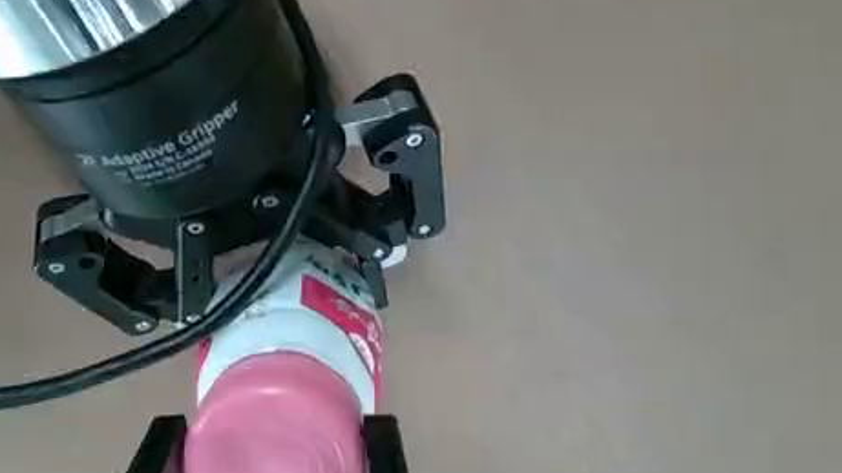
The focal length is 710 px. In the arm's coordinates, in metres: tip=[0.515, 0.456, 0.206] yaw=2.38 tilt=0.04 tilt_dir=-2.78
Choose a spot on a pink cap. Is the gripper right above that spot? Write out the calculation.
Pink cap: at (274, 470)
Going straight down, the gripper lands at: (279, 444)
Error right in the image ≈ -0.001 m
Error up in the image ≈ -0.001 m
Image right, in the arm's axes = (cos(yaw), sin(yaw)) = (cos(2.38), sin(2.38)) = (-0.724, 0.690)
Image up, in the arm's axes = (-sin(yaw), cos(yaw)) = (-0.690, -0.724)
Move = error right × image right + error up × image up = -0.001 × (-0.724, 0.690) + (-0.001) × (-0.690, -0.724) = (0.001, 0.000) m
Target = tip + move = (0.515, 0.456) + (0.001, 0.000) = (0.516, 0.456) m
Distance to move = √(0.001² + 0.000²) = 0.001 m
Lined up (within 0.02 m)? 0.001 < 0.02, so yes
